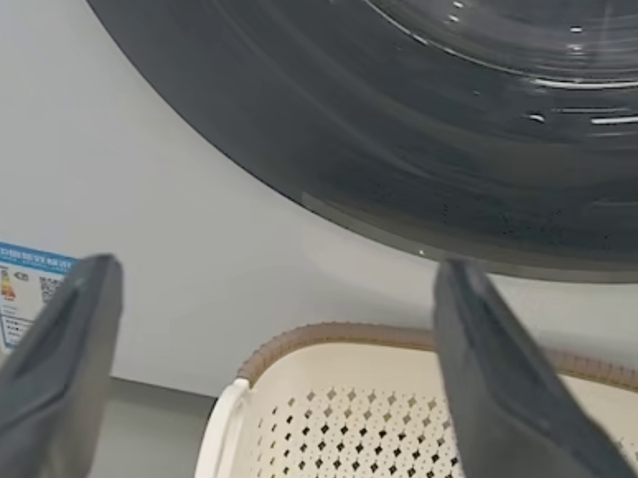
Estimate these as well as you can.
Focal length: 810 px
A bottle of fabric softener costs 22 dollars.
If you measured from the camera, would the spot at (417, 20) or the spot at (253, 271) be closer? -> the spot at (417, 20)
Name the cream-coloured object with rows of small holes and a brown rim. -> It is a plastic laundry basket.
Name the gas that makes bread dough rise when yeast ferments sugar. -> Carbon dioxide makes the dough rise.
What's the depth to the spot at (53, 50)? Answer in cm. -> 39.2cm
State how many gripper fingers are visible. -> Two gripper fingers
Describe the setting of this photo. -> A laundry area
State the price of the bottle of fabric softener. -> The fabric softener costs 22 dollars.
